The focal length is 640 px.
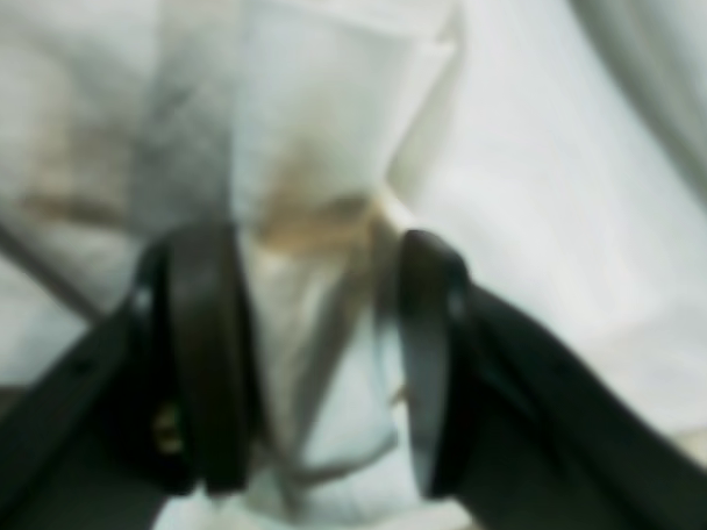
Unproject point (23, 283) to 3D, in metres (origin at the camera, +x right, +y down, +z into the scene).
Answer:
(-0.058, 0.003, 0.110)

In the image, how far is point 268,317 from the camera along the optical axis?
9.6 centimetres

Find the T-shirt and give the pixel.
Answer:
(625, 192)

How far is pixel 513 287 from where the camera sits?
12.5 cm

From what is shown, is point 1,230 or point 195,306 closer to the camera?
point 195,306

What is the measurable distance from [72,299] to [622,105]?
110 millimetres

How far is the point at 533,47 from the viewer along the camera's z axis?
0.408 feet

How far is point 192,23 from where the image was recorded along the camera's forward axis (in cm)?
10.7

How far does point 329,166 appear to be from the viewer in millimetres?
105

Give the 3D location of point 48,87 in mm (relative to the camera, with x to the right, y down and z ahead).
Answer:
(-50, -29, 105)

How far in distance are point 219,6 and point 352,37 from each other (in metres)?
0.023

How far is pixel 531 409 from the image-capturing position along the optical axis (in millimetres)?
73

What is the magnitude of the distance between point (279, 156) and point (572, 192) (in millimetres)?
61

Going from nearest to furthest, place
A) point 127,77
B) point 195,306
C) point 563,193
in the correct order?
1. point 195,306
2. point 127,77
3. point 563,193

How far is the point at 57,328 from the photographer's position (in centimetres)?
11.0

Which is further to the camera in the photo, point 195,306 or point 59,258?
point 59,258

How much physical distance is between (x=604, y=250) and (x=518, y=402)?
67mm

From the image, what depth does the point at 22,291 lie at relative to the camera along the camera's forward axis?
110 millimetres
